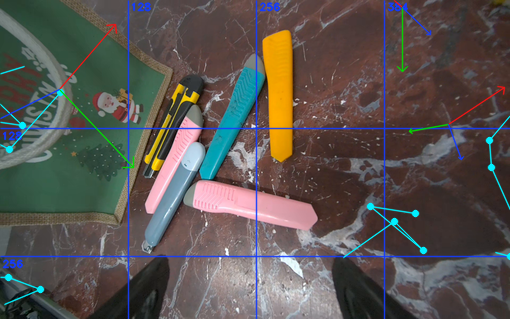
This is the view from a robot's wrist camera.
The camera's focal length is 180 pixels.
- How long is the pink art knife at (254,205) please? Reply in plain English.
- It's 155 millimetres long.
